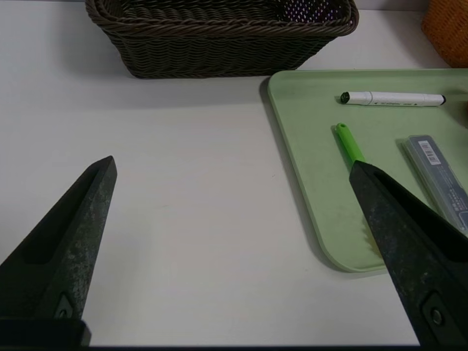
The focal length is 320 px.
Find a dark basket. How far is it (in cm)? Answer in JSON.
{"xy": [179, 38], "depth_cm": 31.4}
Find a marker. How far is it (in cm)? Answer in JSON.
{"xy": [359, 98], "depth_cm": 40.8}
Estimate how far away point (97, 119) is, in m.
0.358
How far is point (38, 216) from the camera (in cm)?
29.4
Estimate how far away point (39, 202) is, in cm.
30.1
